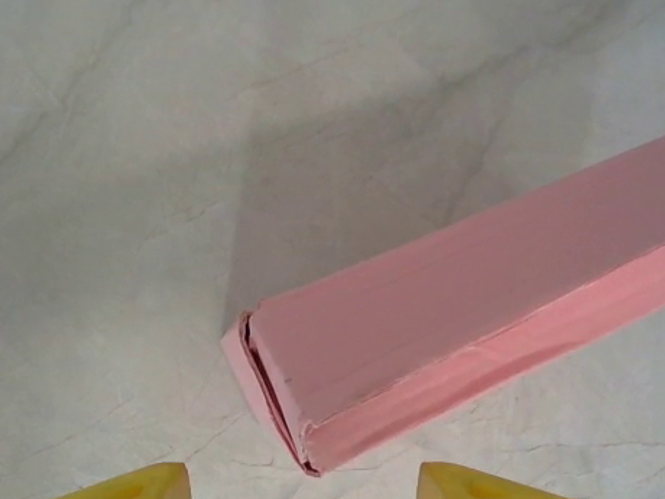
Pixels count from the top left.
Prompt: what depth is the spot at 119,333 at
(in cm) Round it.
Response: 22 centimeters

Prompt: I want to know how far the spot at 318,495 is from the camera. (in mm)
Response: 229 millimeters

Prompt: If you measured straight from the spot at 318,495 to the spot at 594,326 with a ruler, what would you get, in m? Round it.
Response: 0.13 meters

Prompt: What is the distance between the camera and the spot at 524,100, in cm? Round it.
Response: 29 centimeters

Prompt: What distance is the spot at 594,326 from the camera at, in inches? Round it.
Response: 6 inches

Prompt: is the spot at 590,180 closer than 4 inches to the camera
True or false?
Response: false

